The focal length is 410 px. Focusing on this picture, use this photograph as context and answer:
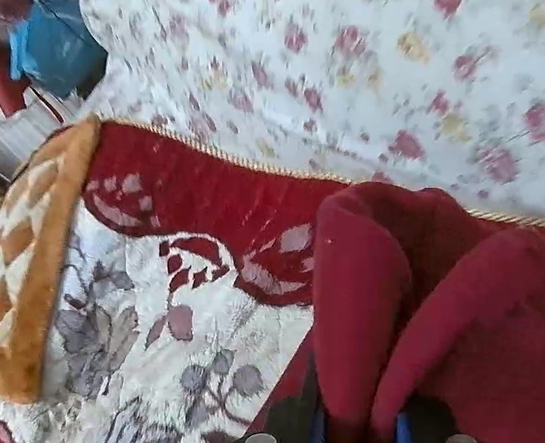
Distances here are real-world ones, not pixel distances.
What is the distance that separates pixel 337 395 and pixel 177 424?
24.9 centimetres

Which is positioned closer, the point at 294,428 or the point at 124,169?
the point at 294,428

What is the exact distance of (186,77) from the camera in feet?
1.562

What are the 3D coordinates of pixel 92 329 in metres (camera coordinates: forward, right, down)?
(0.434, -0.216, 0.118)

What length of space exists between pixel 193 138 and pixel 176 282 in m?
0.191

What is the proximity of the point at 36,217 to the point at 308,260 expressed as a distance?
0.387 metres

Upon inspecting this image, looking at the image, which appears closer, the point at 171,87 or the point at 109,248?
the point at 109,248

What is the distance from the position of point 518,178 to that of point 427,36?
0.121 meters

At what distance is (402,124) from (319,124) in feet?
0.281

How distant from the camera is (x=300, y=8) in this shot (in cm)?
33.2

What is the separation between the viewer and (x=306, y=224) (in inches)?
13.86

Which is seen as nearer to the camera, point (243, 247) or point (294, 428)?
point (294, 428)

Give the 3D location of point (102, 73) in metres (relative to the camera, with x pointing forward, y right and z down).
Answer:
(0.920, -0.441, -0.373)

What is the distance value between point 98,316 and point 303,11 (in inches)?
15.17

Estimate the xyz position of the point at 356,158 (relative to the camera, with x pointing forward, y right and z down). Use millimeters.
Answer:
(355, 73, -56)

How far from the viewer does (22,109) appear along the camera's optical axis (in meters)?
1.116

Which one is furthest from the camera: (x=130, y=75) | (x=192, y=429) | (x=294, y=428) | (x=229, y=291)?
(x=130, y=75)

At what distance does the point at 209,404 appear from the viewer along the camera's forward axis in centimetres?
28.4

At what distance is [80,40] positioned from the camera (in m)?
0.804

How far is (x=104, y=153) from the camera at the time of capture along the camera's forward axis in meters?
0.506

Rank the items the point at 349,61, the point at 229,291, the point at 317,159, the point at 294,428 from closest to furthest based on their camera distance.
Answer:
the point at 294,428 < the point at 349,61 < the point at 229,291 < the point at 317,159

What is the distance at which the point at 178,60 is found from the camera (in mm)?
475

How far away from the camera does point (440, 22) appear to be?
0.792 feet
